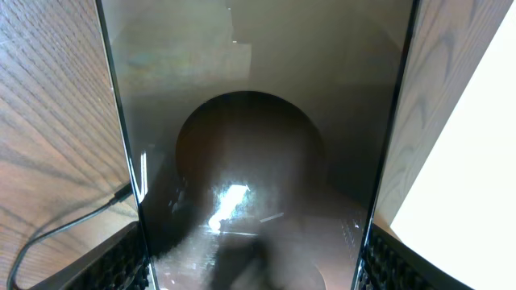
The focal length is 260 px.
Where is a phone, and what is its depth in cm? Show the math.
Location: (255, 81)
Edges: (124, 144), (387, 144)
Size in the image = 387 - 124 = 263 px
Real size ~ 7.7 cm
Distance from the camera = focal length * real size / size in the image = 260 * 7.7 / 263 = 7.6 cm
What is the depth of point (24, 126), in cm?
19.1
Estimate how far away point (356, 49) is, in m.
0.067
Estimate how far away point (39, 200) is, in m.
0.244
